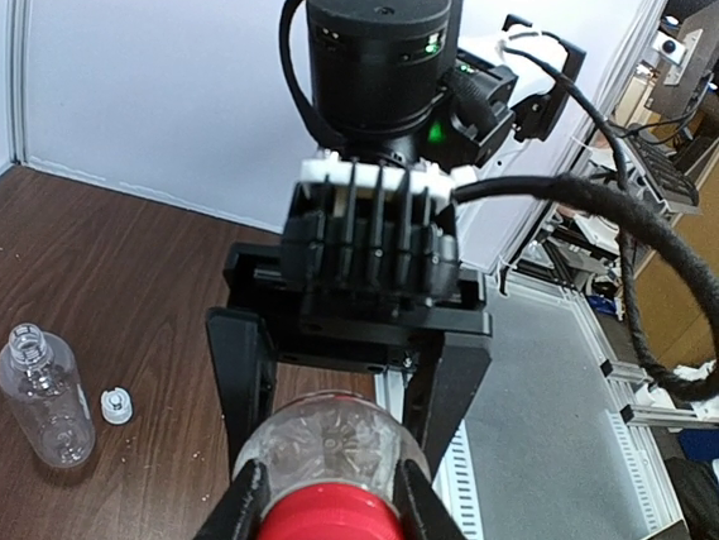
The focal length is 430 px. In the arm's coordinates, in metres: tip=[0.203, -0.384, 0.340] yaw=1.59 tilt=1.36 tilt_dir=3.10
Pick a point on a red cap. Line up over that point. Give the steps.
Red cap: at (330, 515)
Going straight down, the gripper lands at: (330, 479)
Offset right in the picture ≈ -0.006 m
Offset up in the picture ≈ -0.017 m
Picture right, in the arm's axes = (cos(yaw), sin(yaw)) = (cos(1.59), sin(1.59)) = (-0.019, 1.000)
Picture up, in the arm's axes = (-sin(yaw), cos(yaw)) = (-1.000, -0.019)
Move = offset right * picture right + offset up * picture up = -0.006 * (-0.019, 1.000) + (-0.017) * (-1.000, -0.019) = (0.017, -0.006) m
New position = tip + move = (0.203, -0.384) + (0.017, -0.006) = (0.220, -0.390) m
Length of the move = sqrt(0.017^2 + (-0.006)^2) = 0.018 m
Lined up before moving (within 0.02 m)? 0.018 < 0.02, so yes
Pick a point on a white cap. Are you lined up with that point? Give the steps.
White cap: at (116, 404)
Going straight down, the gripper lands at: (330, 479)
Offset right in the picture ≈ -0.143 m
Offset up in the picture ≈ 0.175 m
Picture right, in the arm's axes = (cos(yaw), sin(yaw)) = (cos(1.59), sin(1.59)) = (-0.019, 1.000)
Picture up, in the arm's axes = (-sin(yaw), cos(yaw)) = (-1.000, -0.019)
Move = offset right * picture right + offset up * picture up = -0.143 * (-0.019, 1.000) + 0.175 * (-1.000, -0.019) = (-0.172, -0.146) m
New position = tip + move = (0.203, -0.384) + (-0.172, -0.146) = (0.031, -0.530) m
Length of the move = sqrt((-0.172)^2 + (-0.146)^2) = 0.226 m
Lined up (within 0.02 m)? 0.226 >= 0.02, so no
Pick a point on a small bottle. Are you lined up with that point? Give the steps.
Small bottle: at (38, 373)
Going straight down, the gripper lands at: (330, 479)
Offset right in the picture ≈ -0.173 m
Offset up in the picture ≈ 0.110 m
Picture right, in the arm's axes = (cos(yaw), sin(yaw)) = (cos(1.59), sin(1.59)) = (-0.019, 1.000)
Picture up, in the arm's axes = (-sin(yaw), cos(yaw)) = (-1.000, -0.019)
Move = offset right * picture right + offset up * picture up = -0.173 * (-0.019, 1.000) + 0.110 * (-1.000, -0.019) = (-0.107, -0.175) m
New position = tip + move = (0.203, -0.384) + (-0.107, -0.175) = (0.096, -0.559) m
Length of the move = sqrt((-0.107)^2 + (-0.175)^2) = 0.205 m
Lined up (within 0.02 m)? 0.205 >= 0.02, so no
